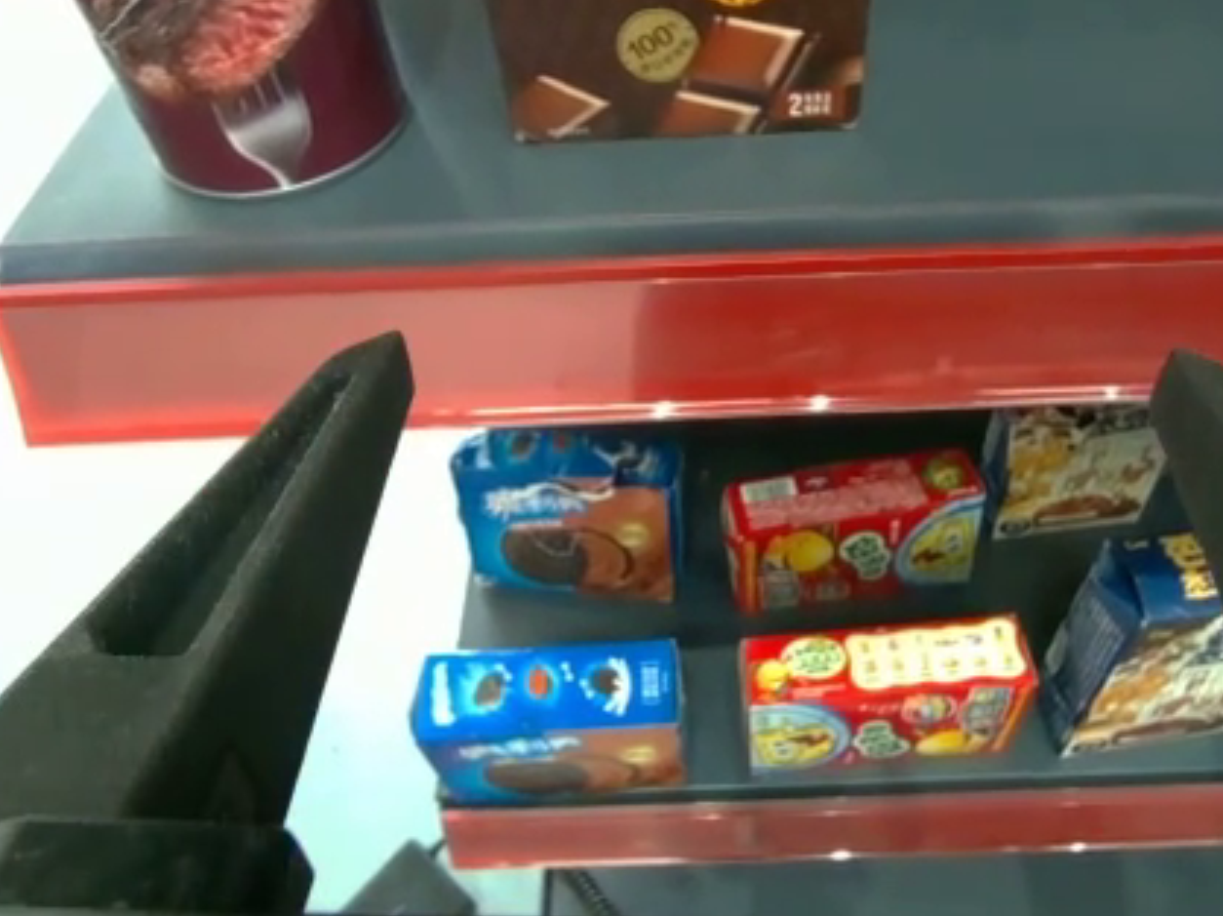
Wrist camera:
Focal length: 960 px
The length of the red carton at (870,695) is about 149 millimetres.
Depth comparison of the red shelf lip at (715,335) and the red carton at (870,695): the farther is the red carton.
